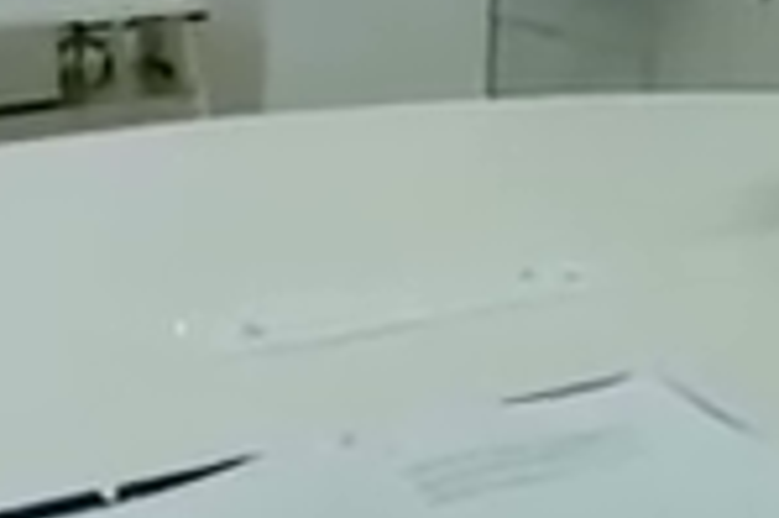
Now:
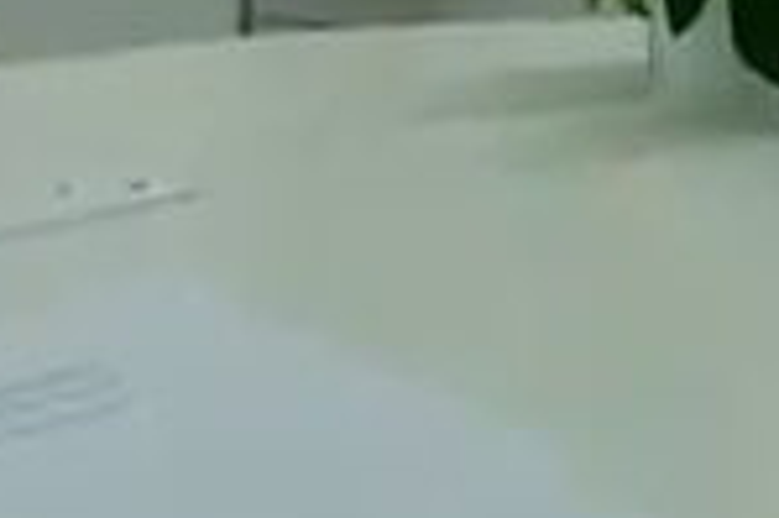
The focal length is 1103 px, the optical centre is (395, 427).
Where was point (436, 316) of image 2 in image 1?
out of view
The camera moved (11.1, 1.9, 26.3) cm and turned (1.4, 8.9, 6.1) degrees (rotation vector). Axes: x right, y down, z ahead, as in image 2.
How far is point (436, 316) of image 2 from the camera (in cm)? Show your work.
In image 1: out of view, so can't triangulate
Depth by eye ≈ 33.3 cm
